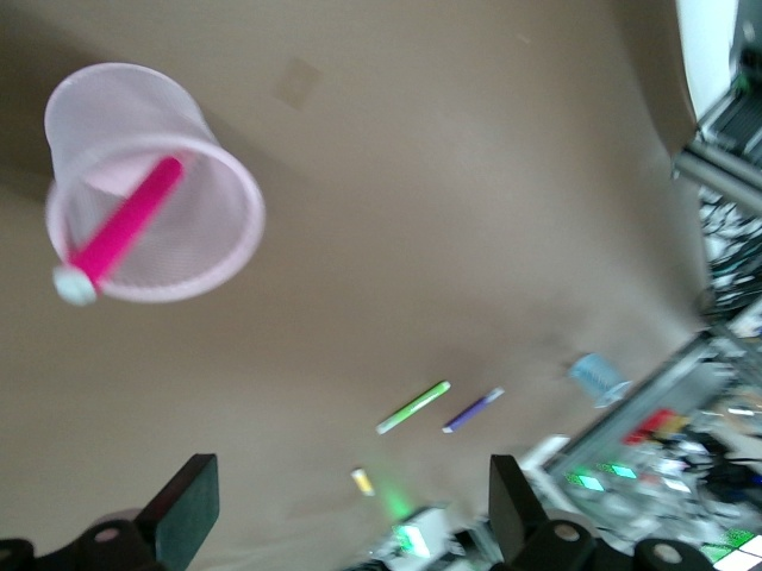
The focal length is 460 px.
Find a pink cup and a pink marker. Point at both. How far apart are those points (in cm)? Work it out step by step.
Pink cup: pixel (222, 155), depth ≈ 20.7 cm
Pink marker: pixel (125, 226), depth ≈ 21.9 cm
Gap across the image ≈ 5.9 cm
Depth gap = 21.9 - 20.7 = 1.2 cm
Straight-line distance = √(gap across the image² + depth gap²) = √(5.9² + 1.2²) = 6.0 cm
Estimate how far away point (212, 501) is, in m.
0.144
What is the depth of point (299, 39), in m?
0.285
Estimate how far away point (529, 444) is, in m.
1.346
